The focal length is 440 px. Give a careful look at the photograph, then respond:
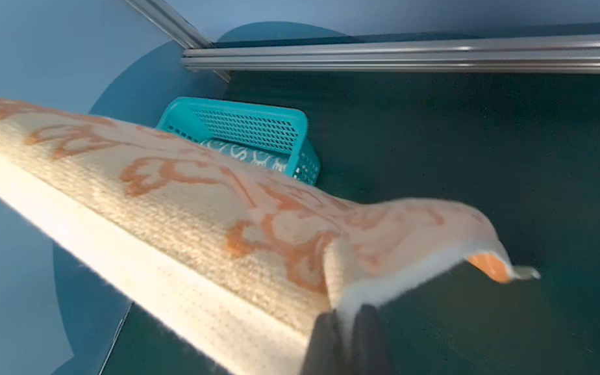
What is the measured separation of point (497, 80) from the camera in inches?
22.93

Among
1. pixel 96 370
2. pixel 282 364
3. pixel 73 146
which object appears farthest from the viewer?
pixel 96 370

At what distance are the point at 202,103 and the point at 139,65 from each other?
165 mm

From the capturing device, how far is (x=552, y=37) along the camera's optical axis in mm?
479

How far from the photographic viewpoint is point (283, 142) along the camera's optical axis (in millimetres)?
708

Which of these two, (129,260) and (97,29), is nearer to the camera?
(129,260)

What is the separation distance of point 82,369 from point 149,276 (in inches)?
33.12

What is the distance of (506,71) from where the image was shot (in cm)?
53.4

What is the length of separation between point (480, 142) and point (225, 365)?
0.52m

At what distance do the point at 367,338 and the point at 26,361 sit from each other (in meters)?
0.87

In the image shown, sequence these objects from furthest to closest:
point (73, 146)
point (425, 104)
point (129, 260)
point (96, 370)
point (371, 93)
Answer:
point (96, 370) > point (371, 93) > point (425, 104) > point (73, 146) > point (129, 260)

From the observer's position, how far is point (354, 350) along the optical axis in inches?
3.39

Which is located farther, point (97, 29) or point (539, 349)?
point (97, 29)

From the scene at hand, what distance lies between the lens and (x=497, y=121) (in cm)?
56.4

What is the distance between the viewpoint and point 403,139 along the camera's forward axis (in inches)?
25.25

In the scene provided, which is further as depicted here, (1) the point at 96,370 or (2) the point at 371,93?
(1) the point at 96,370

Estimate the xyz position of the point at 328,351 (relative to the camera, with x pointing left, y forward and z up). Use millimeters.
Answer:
(-6, 86, -26)

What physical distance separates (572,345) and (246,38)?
0.65 m

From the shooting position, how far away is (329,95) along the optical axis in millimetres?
759

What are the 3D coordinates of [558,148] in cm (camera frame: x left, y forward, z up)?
(-31.5, 50.9, 4.5)

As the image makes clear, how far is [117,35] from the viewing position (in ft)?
2.57

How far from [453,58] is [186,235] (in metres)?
0.52

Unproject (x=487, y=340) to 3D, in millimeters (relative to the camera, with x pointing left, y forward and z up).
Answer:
(-205, 498, -149)
